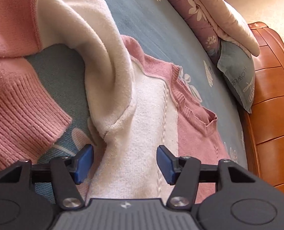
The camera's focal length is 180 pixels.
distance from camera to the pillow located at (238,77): 32.4 inches
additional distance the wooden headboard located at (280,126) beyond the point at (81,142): 26.6 inches
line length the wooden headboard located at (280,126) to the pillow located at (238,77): 15.8 inches
